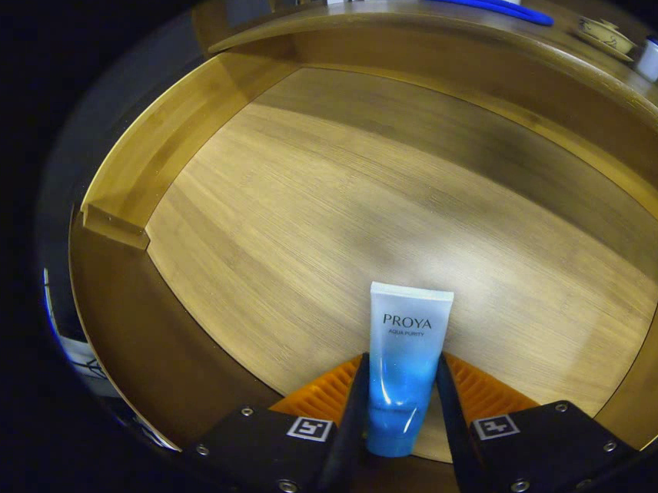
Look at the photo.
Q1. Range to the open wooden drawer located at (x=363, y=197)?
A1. The depth is 16.0 cm.

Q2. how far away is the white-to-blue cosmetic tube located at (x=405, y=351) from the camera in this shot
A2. Roughly 11.2 cm from the viewpoint.

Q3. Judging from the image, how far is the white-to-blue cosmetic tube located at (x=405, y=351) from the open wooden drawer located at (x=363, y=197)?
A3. That's roughly 11.0 cm.

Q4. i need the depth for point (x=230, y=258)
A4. Approximately 17.5 cm.

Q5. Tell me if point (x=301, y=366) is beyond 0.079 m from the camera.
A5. Yes.

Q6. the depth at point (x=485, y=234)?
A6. Roughly 13.0 cm from the viewpoint.

